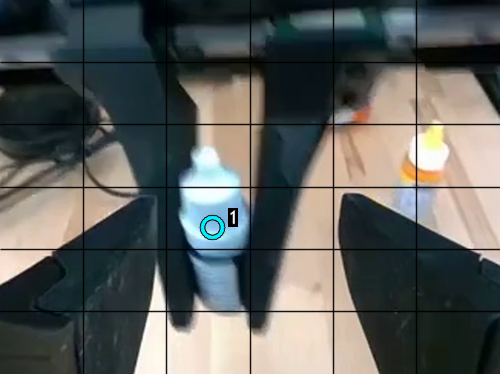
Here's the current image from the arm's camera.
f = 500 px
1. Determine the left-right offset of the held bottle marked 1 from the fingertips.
0.9 cm to the left
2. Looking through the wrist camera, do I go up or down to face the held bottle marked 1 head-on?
Down
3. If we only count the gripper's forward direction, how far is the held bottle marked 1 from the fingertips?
1.5 cm
